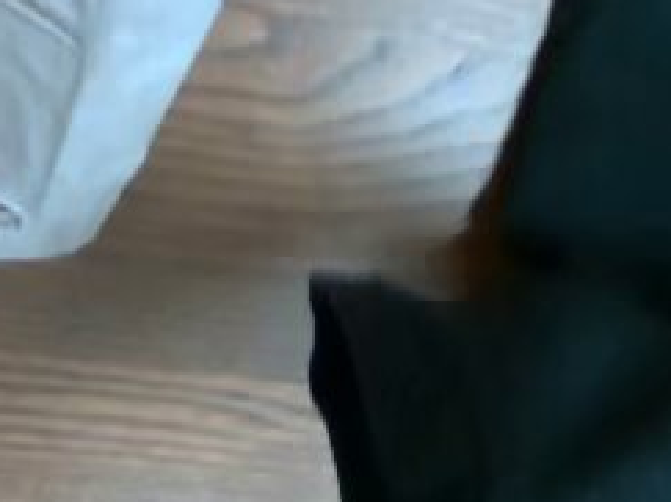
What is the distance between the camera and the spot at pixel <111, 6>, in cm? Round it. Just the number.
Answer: 22
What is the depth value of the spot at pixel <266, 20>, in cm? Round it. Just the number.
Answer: 29
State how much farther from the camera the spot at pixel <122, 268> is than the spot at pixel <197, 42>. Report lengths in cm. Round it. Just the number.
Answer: 6
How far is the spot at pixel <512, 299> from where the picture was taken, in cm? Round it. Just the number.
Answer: 32
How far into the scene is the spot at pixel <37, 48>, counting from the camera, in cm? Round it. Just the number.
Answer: 19
